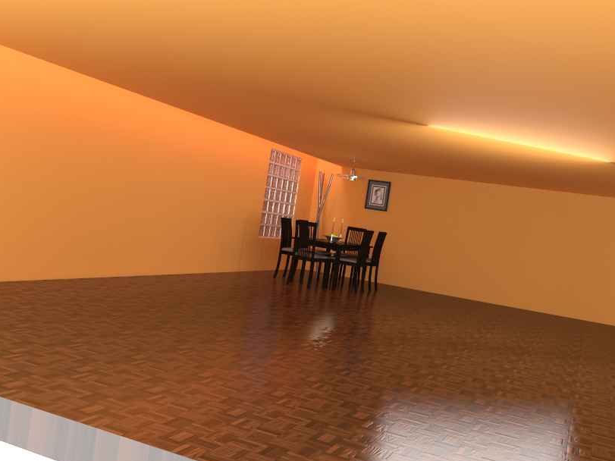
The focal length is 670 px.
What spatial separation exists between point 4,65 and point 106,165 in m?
1.41

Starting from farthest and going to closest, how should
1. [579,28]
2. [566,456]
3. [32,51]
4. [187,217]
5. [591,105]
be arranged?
[187,217] > [32,51] > [591,105] > [566,456] > [579,28]

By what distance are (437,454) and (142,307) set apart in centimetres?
302

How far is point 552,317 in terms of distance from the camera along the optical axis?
8.96m

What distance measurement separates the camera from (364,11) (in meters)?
2.67

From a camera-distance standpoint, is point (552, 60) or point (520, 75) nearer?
point (552, 60)

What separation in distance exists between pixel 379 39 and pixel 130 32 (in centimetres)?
142

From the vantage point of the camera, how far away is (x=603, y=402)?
415cm

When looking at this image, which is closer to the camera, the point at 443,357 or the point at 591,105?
the point at 591,105

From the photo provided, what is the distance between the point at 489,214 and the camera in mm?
9739

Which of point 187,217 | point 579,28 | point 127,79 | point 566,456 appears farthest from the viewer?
point 187,217

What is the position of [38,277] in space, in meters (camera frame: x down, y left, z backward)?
(0.40, 2.28, -5.73)

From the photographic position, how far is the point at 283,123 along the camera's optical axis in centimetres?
644

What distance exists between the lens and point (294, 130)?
684 cm

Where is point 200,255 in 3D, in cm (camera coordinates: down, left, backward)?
(29, 127, -802)

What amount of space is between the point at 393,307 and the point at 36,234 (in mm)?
3793

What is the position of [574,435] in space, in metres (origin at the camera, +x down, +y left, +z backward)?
(1.01, -1.31, -3.29)

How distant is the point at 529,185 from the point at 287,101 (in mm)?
5086

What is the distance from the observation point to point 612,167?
20.2ft

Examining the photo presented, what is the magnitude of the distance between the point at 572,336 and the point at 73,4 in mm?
6054

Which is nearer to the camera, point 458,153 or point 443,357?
point 443,357

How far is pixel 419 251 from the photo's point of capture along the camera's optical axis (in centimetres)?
1012

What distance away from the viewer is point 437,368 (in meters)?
4.46
